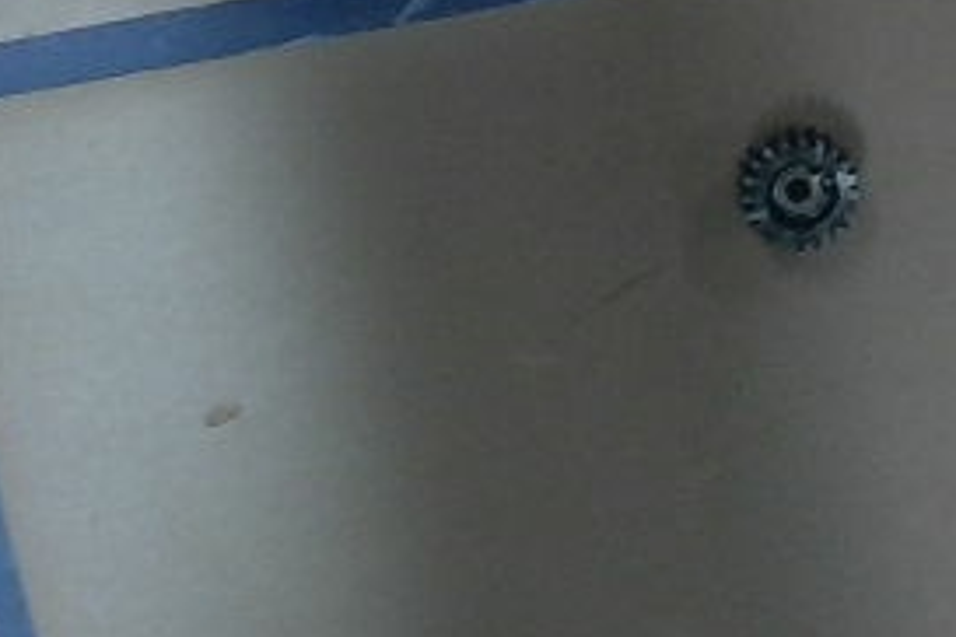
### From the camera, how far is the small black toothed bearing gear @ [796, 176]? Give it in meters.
Roughly 0.288 meters from the viewpoint.

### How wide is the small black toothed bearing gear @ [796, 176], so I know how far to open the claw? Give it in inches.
0.8 inches or so.

